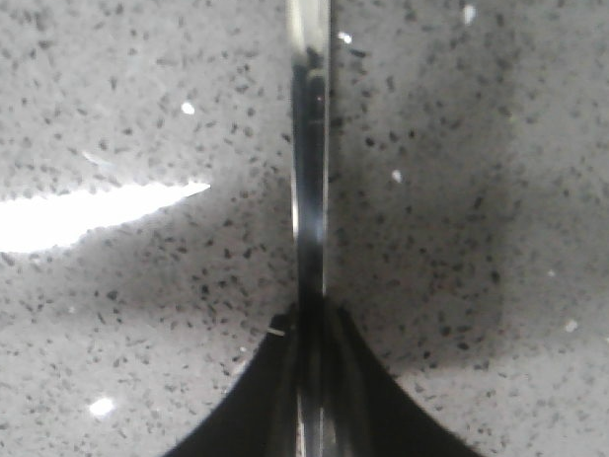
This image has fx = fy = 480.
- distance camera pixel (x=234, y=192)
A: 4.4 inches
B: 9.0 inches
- A: 4.4 inches
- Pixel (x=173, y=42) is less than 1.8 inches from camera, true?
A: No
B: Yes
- A: No
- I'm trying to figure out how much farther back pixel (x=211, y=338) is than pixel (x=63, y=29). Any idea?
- 1.0 inches.
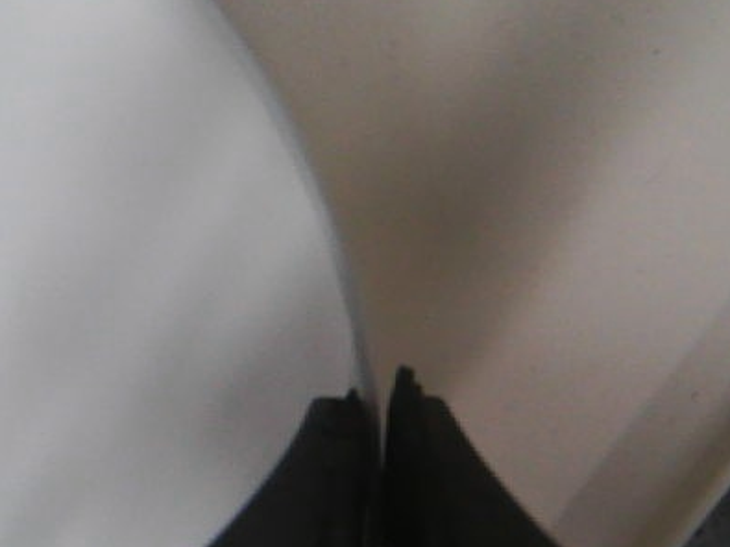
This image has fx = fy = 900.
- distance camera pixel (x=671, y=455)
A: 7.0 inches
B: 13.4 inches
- A: 7.0 inches
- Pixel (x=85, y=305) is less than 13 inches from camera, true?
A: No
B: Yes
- B: Yes
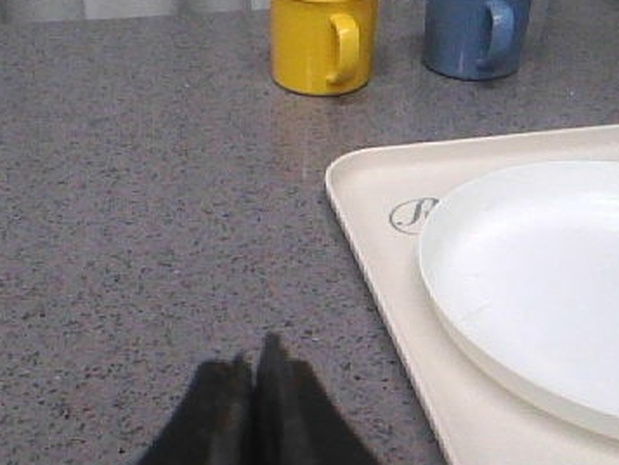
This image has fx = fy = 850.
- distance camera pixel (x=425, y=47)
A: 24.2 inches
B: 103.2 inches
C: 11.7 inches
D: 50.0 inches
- A: 24.2 inches
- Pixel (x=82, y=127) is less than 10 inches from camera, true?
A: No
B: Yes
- A: No
